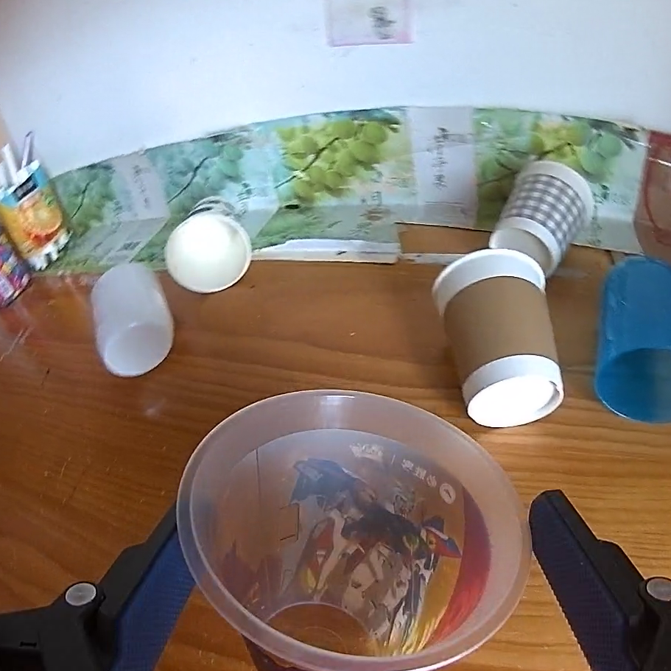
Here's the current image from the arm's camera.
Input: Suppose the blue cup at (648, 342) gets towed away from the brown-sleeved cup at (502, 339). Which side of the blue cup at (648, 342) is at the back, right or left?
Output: left
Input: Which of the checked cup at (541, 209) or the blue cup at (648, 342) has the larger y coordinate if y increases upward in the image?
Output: the checked cup
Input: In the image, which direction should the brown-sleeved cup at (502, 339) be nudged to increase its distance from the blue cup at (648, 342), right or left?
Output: left
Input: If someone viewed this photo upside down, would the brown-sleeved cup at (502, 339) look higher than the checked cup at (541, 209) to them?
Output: yes
